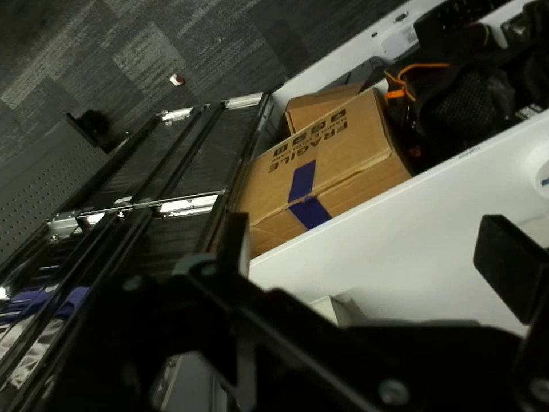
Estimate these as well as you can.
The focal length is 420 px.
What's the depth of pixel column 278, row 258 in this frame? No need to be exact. The picture puts pixel column 278, row 258 at a depth of 65 centimeters.
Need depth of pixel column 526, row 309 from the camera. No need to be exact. From where the picture was taken, pixel column 526, row 309 is about 13 centimeters away.
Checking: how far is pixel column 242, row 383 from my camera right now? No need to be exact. The camera sees pixel column 242, row 383 at a depth of 10 centimeters.
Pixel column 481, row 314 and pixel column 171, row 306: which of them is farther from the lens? Comparing pixel column 481, row 314 with pixel column 171, row 306, the object at greater depth is pixel column 481, row 314.
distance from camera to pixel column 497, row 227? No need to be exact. The range from the camera to pixel column 497, row 227 is 14 centimeters.
